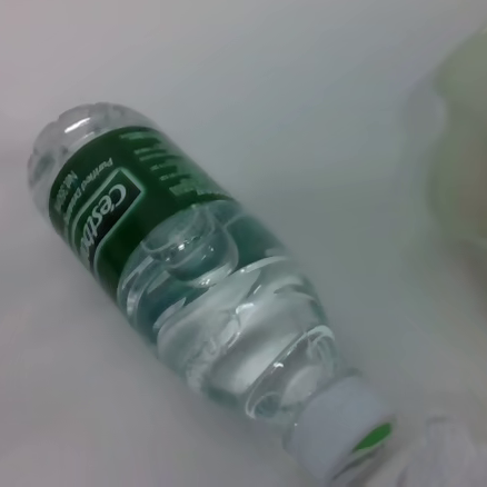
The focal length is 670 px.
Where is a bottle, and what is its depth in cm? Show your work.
Location: (199, 278)
Endpoints: (150, 344), (276, 240)
Span in the image = sqrt((276 - 150)^2 + (344 - 240)^2) = 163 px
Real span: about 5.5 cm
Distance = focal length * real span / span in the image = 670 * 5.5 / 163 = 22.6 cm
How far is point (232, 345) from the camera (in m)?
0.21
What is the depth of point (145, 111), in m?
0.35
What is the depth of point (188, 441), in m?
0.24
